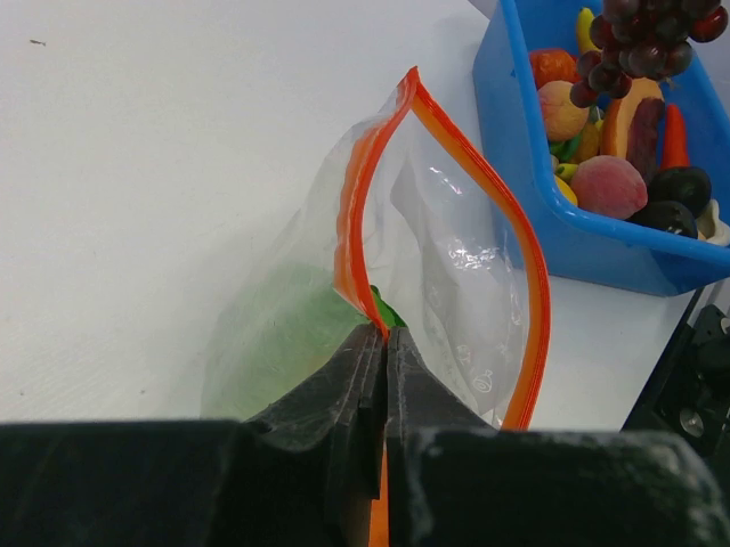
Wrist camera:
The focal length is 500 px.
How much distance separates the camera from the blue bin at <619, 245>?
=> 440 millimetres.
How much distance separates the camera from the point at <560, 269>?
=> 503 millimetres.
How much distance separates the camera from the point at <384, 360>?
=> 120 millimetres.
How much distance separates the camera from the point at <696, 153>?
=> 587 millimetres.
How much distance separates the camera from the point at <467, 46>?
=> 694 millimetres.
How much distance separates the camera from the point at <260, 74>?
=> 538 millimetres.
